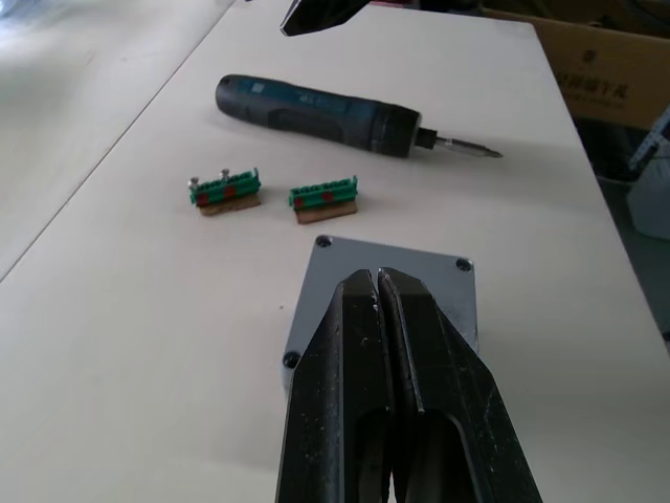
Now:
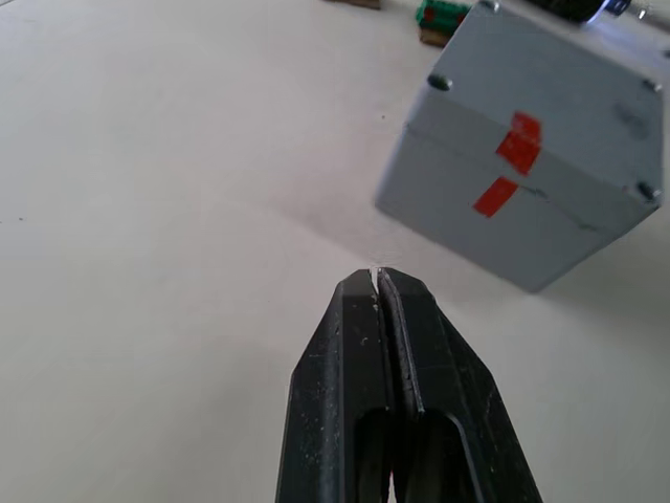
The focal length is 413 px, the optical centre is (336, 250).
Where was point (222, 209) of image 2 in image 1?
[174, 462]
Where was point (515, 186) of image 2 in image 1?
hidden
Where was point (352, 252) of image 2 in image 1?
hidden
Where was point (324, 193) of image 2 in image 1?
[251, 411]
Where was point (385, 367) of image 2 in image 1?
on the gripper
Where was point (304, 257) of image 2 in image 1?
[247, 480]
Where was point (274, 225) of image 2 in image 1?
[219, 460]
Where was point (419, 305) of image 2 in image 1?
on the gripper
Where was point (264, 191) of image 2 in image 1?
[204, 430]
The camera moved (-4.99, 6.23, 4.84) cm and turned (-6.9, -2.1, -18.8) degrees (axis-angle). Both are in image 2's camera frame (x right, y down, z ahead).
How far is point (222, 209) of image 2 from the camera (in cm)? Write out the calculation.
Same point in image 1: (174, 462)
Lens distortion: small
With the camera's turn undone = (174, 462) rotated by (6.9, 2.1, 18.8) degrees = (150, 345)
Disparity in y = 345 − 209 = 136 px
Pixels from centre = 345 − 250 = 95 px
Depth = (focal length × move down − pixels from centre × move ahead) / disparity = (413 × 6.23 − 95 × 4.84) / 136 = (2572.99 − 459.8) / 136 = 2113.19 / 136 = 15.5 cm
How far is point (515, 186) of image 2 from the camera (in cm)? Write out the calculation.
Same point in image 1: hidden, so can't triangulate
Depth ≈ 13.2 cm
